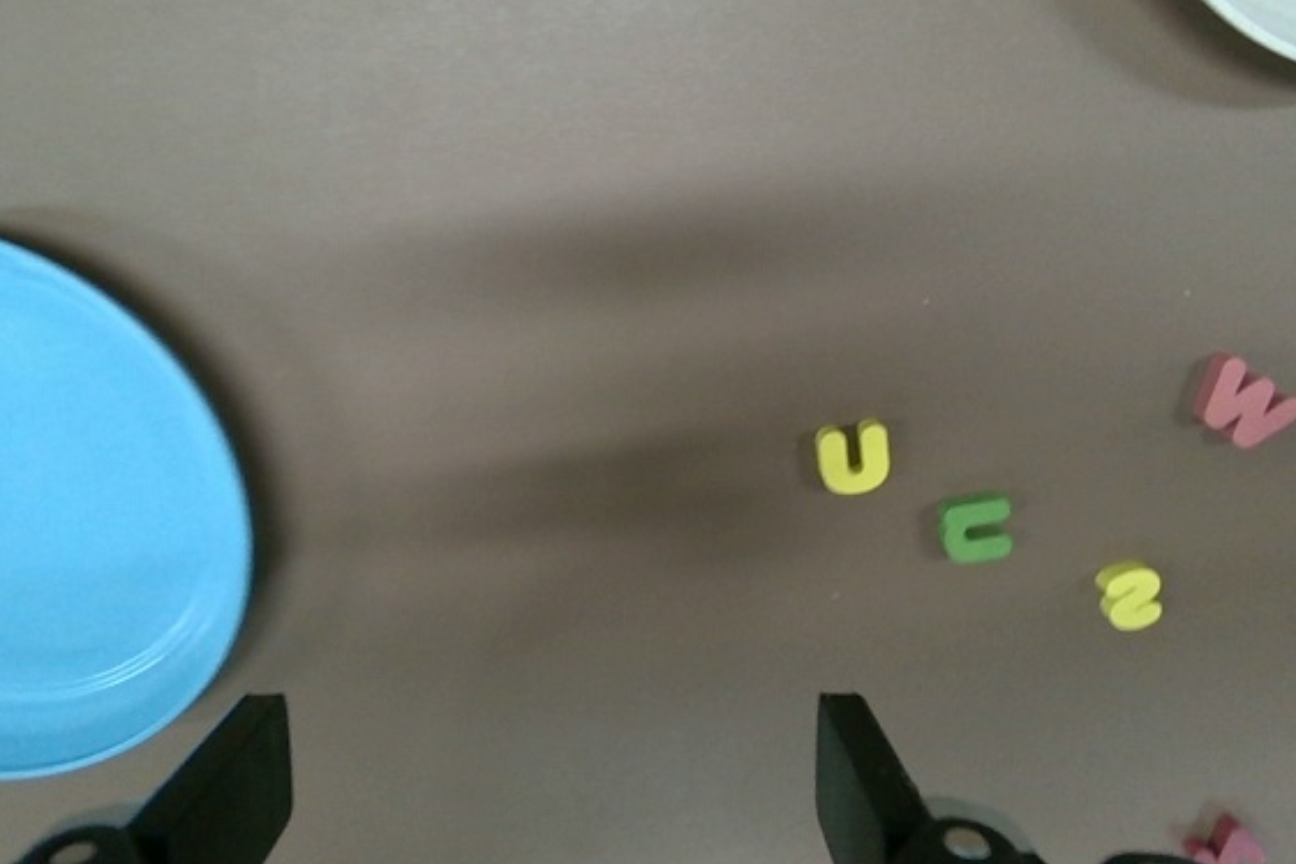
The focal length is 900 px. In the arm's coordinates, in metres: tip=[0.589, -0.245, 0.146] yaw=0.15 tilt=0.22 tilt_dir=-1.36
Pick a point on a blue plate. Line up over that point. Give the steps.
Blue plate: at (58, 525)
Going straight down, the gripper lands at: (575, 420)
Offset right in the picture: about -0.180 m
Offset up in the picture: about -0.031 m
Picture right, in the arm's axes = (cos(yaw), sin(yaw)) = (cos(0.15), sin(0.15)) = (0.989, 0.149)
Picture up, in the arm's axes = (-sin(yaw), cos(yaw)) = (-0.149, 0.989)
Move = offset right * picture right + offset up * picture up = -0.180 * (0.989, 0.149) + (-0.031) * (-0.149, 0.989) = (-0.173, -0.057) m
Goal = tip + move = (0.589, -0.245) + (-0.173, -0.057) = (0.416, -0.302) m
Distance to move = sqrt((-0.173)^2 + (-0.057)^2) = 0.182 m
Already lined up (within 0.02 m)? 0.182 >= 0.02, so no
